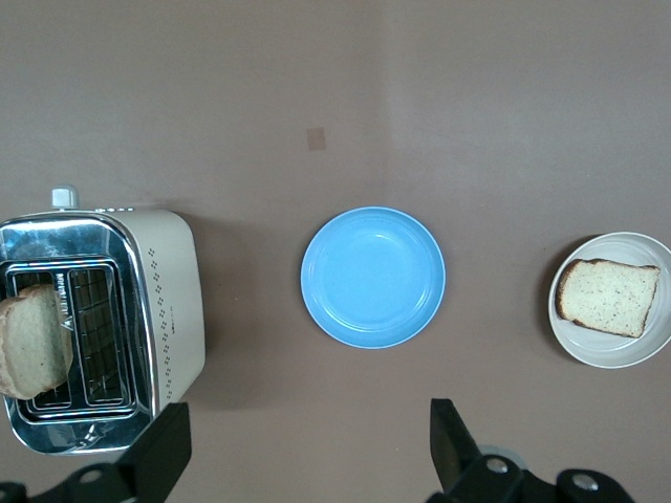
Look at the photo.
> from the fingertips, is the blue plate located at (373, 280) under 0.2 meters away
no
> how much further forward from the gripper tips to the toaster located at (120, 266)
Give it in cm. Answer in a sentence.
Counting only the direction the gripper points, the toaster located at (120, 266) is ahead of the jaw tips by 22.9 centimeters.
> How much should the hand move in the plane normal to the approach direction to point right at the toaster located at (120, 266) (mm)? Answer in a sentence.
In the gripper frame, pointing the fingers straight at the toaster located at (120, 266) calls for a shift of 202 millimeters left and 32 millimeters up.
